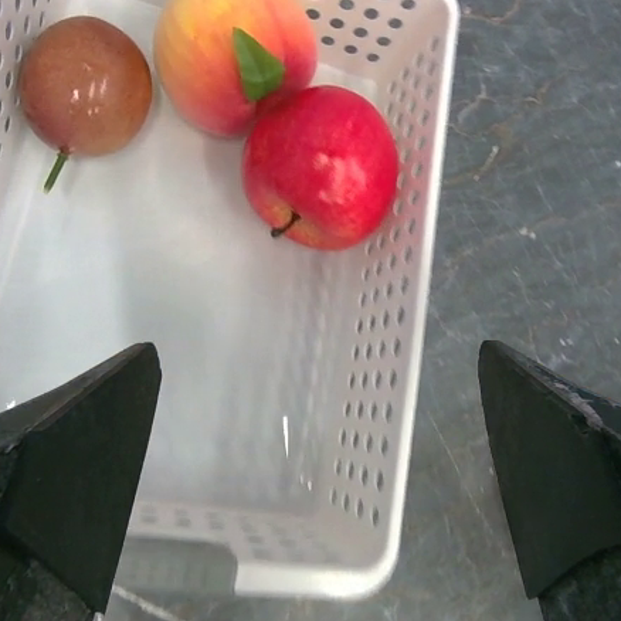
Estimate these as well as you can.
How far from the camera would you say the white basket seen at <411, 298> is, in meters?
Roughly 0.252 m.

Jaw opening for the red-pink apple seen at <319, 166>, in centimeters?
Roughly 7.6 cm.

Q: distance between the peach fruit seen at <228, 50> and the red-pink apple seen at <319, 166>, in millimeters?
Roughly 66 mm.

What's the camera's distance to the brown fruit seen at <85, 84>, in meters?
Roughly 0.250 m.

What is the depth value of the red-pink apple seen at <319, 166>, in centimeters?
Roughly 25.2 cm.

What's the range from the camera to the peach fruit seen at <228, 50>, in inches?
Roughly 9.8 in.

